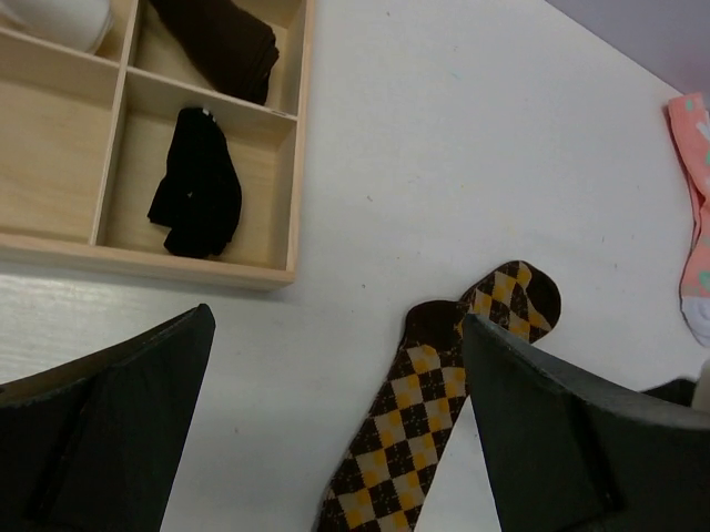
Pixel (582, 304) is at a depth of 47.2 cm.
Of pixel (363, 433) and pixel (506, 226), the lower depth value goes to pixel (363, 433).
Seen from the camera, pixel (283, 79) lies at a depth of 33.9 cm.
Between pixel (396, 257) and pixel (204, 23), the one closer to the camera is pixel (204, 23).
